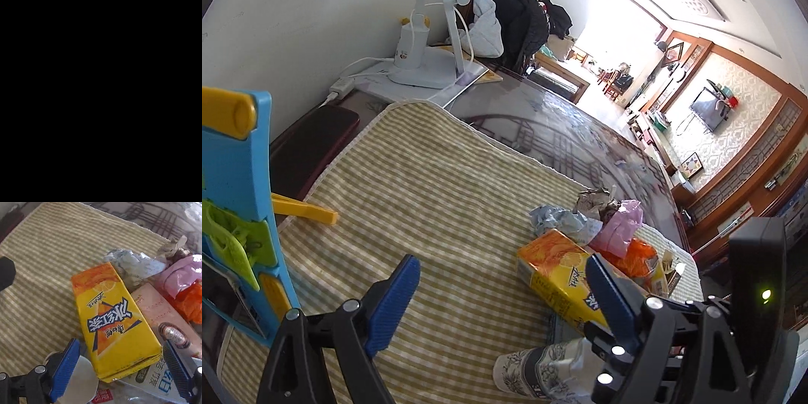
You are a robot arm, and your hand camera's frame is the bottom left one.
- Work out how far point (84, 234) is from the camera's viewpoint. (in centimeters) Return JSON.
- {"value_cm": 27}
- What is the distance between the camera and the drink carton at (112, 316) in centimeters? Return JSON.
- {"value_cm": 13}
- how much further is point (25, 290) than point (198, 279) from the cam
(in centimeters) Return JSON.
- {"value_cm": 6}
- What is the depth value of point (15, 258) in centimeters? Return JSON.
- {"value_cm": 25}
